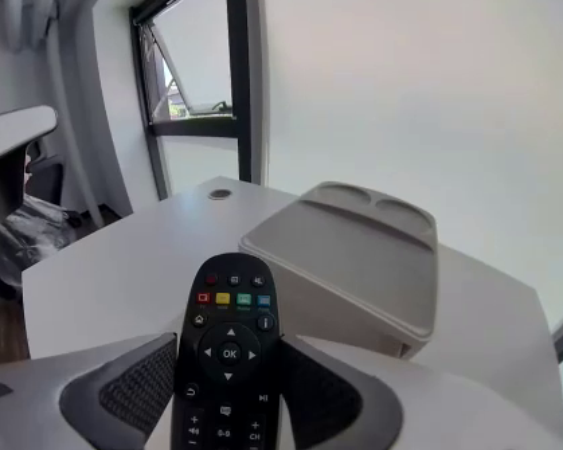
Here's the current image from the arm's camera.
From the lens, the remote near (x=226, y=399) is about 8cm away.
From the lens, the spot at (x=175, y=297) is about 23cm away.
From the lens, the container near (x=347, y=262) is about 20cm away.
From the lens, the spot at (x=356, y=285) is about 18cm away.
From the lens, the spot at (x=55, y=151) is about 117cm away.
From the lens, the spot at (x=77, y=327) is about 16cm away.
